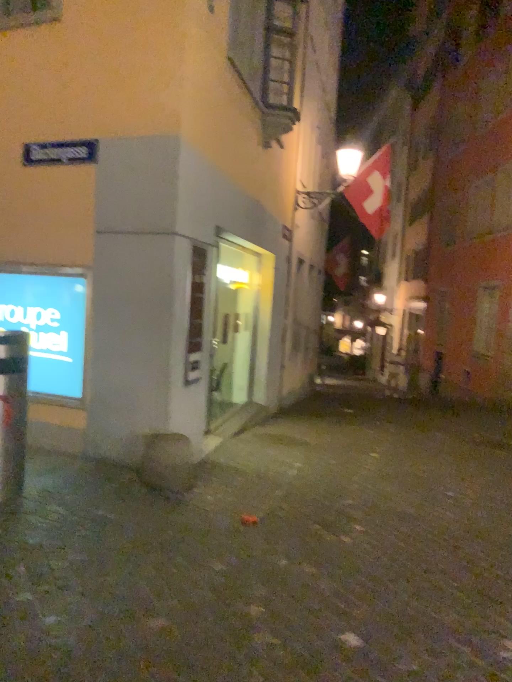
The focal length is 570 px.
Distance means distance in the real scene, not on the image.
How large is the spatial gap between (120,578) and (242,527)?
1107mm

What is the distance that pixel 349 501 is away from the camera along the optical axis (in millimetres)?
4773

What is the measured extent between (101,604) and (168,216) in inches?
120

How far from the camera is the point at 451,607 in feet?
10.2

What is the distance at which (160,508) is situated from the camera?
4238mm

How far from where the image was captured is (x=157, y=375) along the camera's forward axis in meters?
4.89

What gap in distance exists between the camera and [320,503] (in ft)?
15.3

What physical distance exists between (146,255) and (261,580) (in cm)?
283

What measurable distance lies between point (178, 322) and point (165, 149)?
57.8 inches

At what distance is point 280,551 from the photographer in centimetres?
367

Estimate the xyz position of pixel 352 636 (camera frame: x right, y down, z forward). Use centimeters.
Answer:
(47, 146, 274)

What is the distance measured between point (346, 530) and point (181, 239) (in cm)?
267

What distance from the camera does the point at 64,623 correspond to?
8.81ft

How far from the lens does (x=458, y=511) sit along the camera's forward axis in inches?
184

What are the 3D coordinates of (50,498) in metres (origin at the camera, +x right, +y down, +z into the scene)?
(-1.50, 1.21, 4.18)

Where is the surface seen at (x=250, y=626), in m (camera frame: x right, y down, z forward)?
(-0.02, 1.43, 2.78)

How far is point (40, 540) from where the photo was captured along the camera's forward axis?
11.5ft
